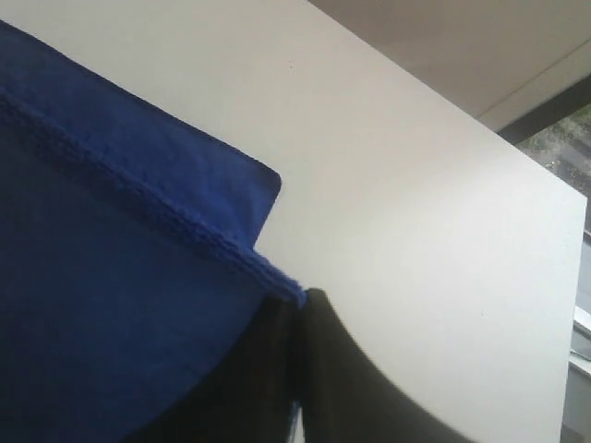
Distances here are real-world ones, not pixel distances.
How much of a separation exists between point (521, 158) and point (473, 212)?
0.121 m

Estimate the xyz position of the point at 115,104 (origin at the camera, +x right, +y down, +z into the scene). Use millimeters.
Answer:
(-149, -82, 382)

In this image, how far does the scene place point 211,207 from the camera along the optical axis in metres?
0.379

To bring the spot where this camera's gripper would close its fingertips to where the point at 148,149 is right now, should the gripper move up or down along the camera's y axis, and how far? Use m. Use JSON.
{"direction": "up", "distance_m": 0.076}

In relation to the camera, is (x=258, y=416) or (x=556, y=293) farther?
(x=556, y=293)

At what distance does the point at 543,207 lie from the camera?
0.541 metres

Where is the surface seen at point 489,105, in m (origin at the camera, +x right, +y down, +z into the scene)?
(0.430, -0.213, 1.006)

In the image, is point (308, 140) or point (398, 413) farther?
point (308, 140)

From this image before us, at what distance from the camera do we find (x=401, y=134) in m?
0.500

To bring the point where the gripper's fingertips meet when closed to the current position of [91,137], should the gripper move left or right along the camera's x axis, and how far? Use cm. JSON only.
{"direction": "left", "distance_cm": 16.0}

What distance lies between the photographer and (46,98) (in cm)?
36.2

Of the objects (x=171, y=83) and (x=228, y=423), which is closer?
(x=228, y=423)

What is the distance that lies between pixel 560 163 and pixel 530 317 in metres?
1.690

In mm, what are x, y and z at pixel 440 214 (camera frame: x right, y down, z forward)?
(154, 13, 479)

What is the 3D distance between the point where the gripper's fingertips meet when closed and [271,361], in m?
0.039

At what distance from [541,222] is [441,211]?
0.140 meters

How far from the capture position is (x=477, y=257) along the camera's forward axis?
1.565 ft

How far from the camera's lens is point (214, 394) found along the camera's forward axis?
71mm

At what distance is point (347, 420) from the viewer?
64 mm

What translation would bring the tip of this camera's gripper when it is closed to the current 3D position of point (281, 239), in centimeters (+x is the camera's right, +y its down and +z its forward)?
(-1.1, 0.1, 28.1)

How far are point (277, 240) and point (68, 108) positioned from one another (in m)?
0.200

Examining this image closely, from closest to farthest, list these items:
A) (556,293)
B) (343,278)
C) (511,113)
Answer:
(343,278) < (556,293) < (511,113)

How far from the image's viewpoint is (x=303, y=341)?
0.097 meters

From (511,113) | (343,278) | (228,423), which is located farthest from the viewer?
(511,113)

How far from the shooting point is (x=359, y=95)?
1.631ft

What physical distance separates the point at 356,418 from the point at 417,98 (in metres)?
0.507

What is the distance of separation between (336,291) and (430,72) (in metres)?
0.714
